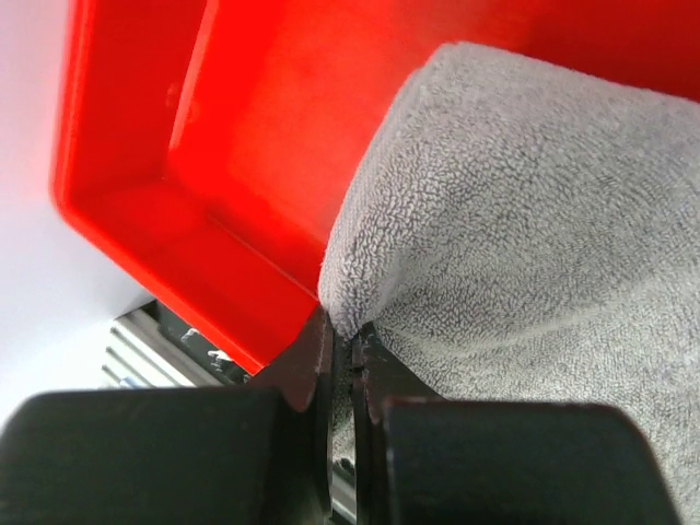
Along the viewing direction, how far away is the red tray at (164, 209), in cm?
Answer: 30 cm.
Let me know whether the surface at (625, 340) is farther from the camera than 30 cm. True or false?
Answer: false
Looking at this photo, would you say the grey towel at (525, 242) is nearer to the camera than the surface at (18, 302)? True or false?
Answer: true
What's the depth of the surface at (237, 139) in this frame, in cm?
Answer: The surface at (237, 139) sits about 28 cm away.
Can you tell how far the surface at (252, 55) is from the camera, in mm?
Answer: Roughly 259 mm.
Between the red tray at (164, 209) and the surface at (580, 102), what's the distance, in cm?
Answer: Estimated: 26 cm.
